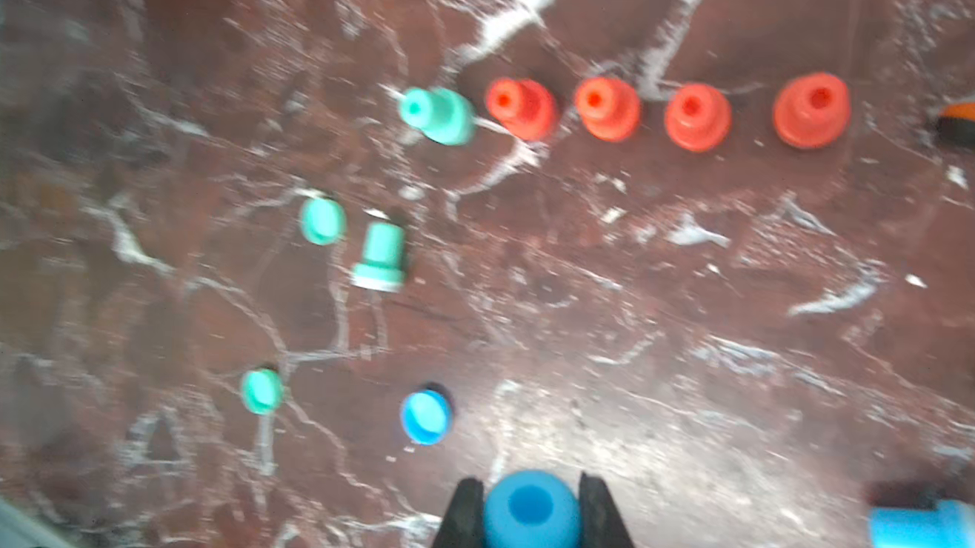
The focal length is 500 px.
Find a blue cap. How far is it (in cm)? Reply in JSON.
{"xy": [423, 408], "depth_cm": 28.5}
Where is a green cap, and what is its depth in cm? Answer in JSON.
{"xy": [324, 217], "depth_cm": 31.1}
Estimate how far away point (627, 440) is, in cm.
24.5
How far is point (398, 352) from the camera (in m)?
0.297
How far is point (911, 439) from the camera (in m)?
0.200
